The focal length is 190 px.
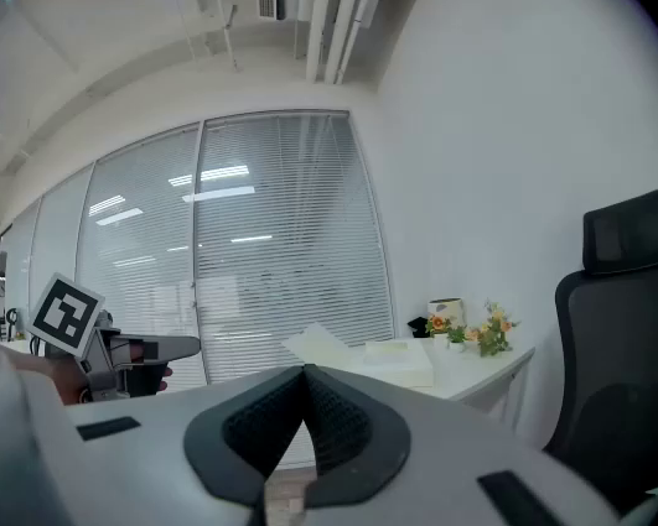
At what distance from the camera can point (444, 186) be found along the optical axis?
883 millimetres

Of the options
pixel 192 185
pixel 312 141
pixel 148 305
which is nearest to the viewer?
pixel 148 305

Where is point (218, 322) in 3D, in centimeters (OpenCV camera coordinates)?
(-55.2, 30.0, 81.7)

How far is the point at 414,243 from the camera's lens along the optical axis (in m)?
1.092

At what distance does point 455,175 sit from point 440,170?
105mm

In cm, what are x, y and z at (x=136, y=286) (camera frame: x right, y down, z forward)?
(-104.5, 11.9, 71.3)

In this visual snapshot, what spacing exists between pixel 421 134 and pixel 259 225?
1.082m

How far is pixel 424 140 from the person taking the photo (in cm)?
94.4

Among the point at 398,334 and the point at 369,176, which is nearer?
the point at 398,334

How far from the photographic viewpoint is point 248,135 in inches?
40.18

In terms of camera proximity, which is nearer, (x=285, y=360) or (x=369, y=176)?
(x=285, y=360)

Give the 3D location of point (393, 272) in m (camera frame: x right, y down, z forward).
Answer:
(0.359, 0.053, 1.029)

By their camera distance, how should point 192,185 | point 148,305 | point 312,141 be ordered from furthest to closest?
point 312,141, point 192,185, point 148,305

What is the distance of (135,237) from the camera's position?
2.463 feet

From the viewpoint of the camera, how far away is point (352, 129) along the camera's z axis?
119.2cm

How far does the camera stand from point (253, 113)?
102.8 centimetres

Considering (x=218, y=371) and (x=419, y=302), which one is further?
(x=419, y=302)

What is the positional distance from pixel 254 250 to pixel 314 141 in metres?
0.813

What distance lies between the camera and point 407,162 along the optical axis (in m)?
1.116

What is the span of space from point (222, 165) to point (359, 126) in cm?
96.9

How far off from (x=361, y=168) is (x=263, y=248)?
0.794 m

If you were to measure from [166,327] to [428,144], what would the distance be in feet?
5.700

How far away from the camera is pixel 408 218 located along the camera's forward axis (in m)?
1.106
